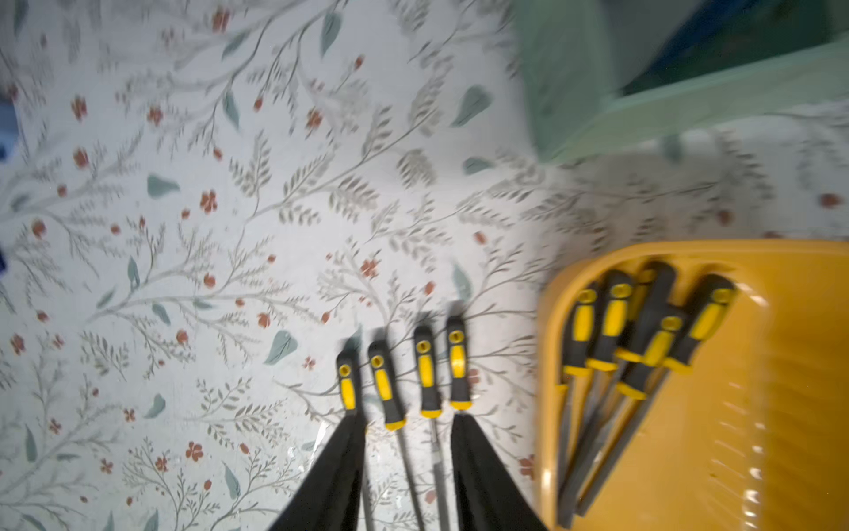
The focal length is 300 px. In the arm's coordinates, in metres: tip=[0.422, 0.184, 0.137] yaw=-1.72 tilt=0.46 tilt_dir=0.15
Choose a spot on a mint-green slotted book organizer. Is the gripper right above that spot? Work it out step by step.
Mint-green slotted book organizer: at (585, 118)
Where the gripper would land: (438, 326)
Error right in the image ≈ 0.072 m
Error up in the image ≈ 0.112 m
Image right, in the arm's axes = (cos(yaw), sin(yaw)) = (cos(-1.72), sin(-1.72)) = (-0.149, -0.989)
Image up, in the arm's axes = (-sin(yaw), cos(yaw)) = (0.989, -0.149)
Move = error right × image right + error up × image up = 0.072 × (-0.149, -0.989) + 0.112 × (0.989, -0.149) = (0.100, -0.088) m
Goal = tip + move = (0.422, 0.184) + (0.100, -0.088) = (0.522, 0.096) m
Distance to move = √(0.100² + (-0.088)²) = 0.133 m
Lined up (within 0.02 m)? 0.133 ≥ 0.02, so no
